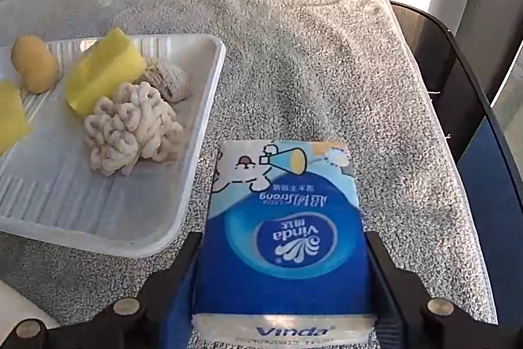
Before I do anything, I need to know how wide the blue Vinda tissue pack is.
Options: 2.2 cm | 4.8 cm
Answer: 4.8 cm
